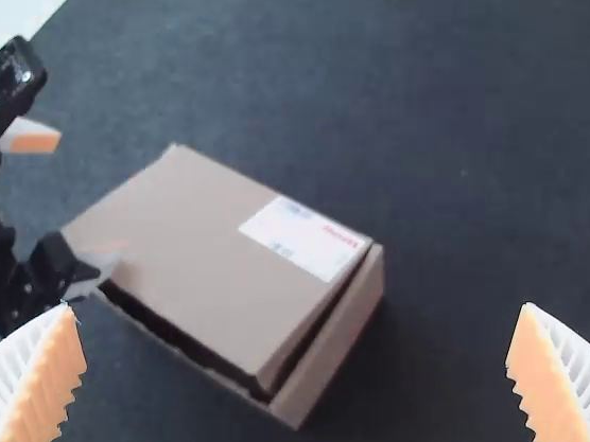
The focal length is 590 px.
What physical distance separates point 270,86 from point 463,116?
7.46 inches

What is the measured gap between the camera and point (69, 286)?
1.021ft

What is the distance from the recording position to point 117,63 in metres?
0.62

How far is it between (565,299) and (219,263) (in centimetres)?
27.3

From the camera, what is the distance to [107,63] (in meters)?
0.62

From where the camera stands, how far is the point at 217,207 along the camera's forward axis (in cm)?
39.0

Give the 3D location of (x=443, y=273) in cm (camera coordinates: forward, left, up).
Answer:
(44.7, -11.6, -4.1)

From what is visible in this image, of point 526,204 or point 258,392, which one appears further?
point 526,204

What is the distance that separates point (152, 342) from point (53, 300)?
159mm

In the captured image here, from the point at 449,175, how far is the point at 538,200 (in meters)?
0.08

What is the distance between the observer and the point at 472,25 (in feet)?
1.88

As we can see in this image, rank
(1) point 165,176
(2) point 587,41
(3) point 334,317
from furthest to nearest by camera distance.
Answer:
1. (2) point 587,41
2. (1) point 165,176
3. (3) point 334,317

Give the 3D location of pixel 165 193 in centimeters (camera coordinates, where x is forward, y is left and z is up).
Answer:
(40.1, 9.0, 1.9)

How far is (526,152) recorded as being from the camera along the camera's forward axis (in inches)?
19.24

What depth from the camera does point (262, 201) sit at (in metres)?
0.39

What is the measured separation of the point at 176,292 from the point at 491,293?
24.1cm

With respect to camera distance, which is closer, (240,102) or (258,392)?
(258,392)

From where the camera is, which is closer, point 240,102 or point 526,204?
point 526,204

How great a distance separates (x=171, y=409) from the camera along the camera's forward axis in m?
0.42

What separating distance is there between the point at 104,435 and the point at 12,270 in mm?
187

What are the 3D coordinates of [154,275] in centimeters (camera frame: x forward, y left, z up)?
(35.7, 8.8, -3.4)

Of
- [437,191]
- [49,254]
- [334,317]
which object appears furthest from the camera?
[437,191]

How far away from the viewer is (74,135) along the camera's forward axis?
572 mm
